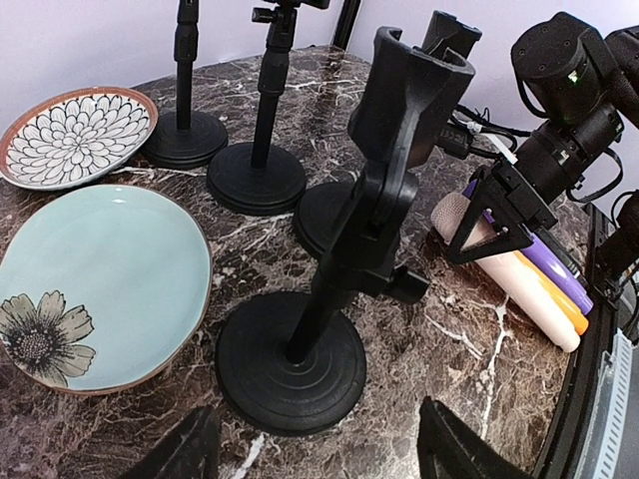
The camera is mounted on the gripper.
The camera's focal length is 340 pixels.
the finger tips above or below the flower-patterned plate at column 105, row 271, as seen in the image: Below
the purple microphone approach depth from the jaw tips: 25.9 centimetres
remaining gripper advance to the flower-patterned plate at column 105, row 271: 15.4 centimetres
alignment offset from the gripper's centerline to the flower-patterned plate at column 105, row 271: Left by 17.5 centimetres, down by 3.8 centimetres
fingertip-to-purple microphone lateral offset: Right by 27.9 centimetres
